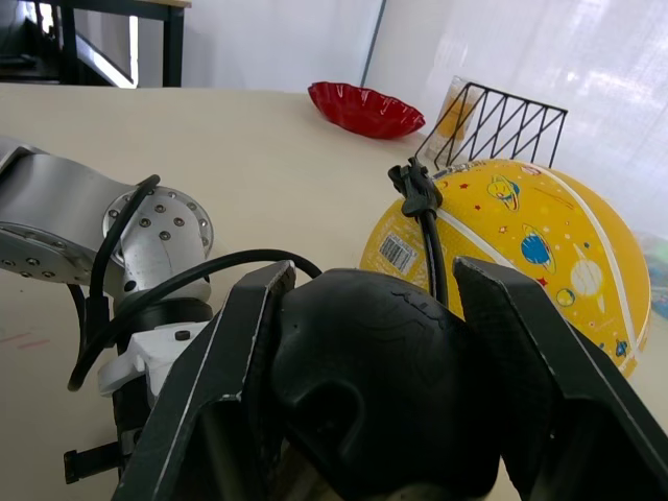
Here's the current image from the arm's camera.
From the lens, the black T-handle at 365,387 is about 6.4 cm away.
The spot at pixel 428,147 has a depth from the camera of 81.1 cm.
The z-distance from the camera to the spot at pixel 627,79 is 74.1 cm.
